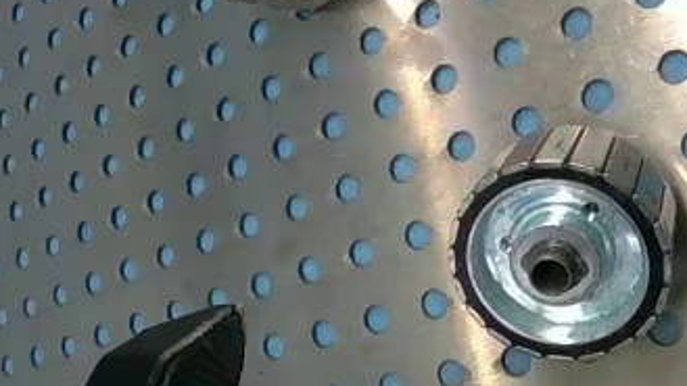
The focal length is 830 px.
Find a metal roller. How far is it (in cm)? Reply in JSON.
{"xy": [560, 236], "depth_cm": 13.6}
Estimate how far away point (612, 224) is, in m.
0.134
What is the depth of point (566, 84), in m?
0.165
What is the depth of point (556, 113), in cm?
16.6
